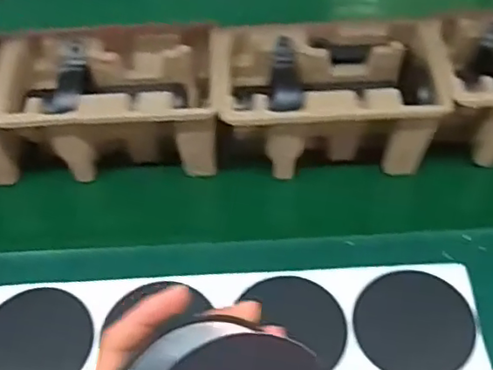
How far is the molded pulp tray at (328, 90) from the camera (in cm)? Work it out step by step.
Edge pixels: (216, 106), (453, 98)
Physical size ≈ 26.2 cm
Size in the image = sqrt((453 - 216)^2 + (106 - 98)^2) = 237 px
Focal length ≈ 570 px
Distance from the camera = focal length * physical size / size in the image = 570 * 26.2 / 237 = 63.0 cm
